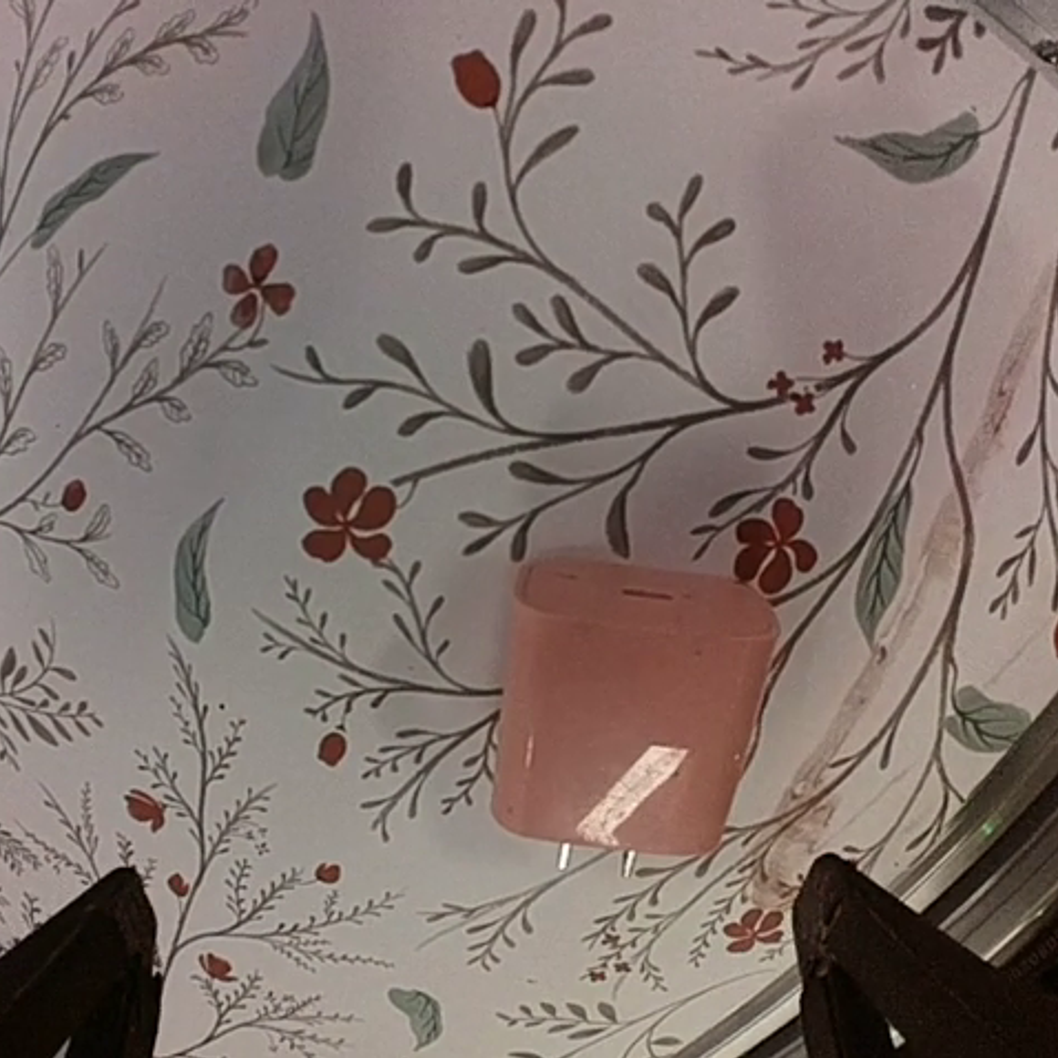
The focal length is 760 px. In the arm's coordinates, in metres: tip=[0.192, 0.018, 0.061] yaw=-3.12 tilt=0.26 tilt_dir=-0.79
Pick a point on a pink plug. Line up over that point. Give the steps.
Pink plug: at (636, 669)
Where the gripper would land: (501, 807)
Gap right in the image ~ 0.021 m
Gap up in the image ~ 0.027 m
Image right, in the arm's axes = (cos(yaw), sin(yaw)) = (cos(-3.12), sin(-3.12)) = (-1.000, -0.022)
Image up, in the arm's axes = (-sin(yaw), cos(yaw)) = (0.022, -1.000)
Move = gap right * image right + gap up * image up = 0.021 * (-1.000, -0.022) + 0.027 * (0.022, -1.000) = (-0.020, -0.027) m
New position = tip + move = (0.192, 0.018) + (-0.020, -0.027) = (0.172, -0.009) m
Distance to move = sqrt((-0.020)**2 + (-0.027)**2) = 0.034 m
Lined up before moving (within 0.02 m)? 0.034 >= 0.02, so no
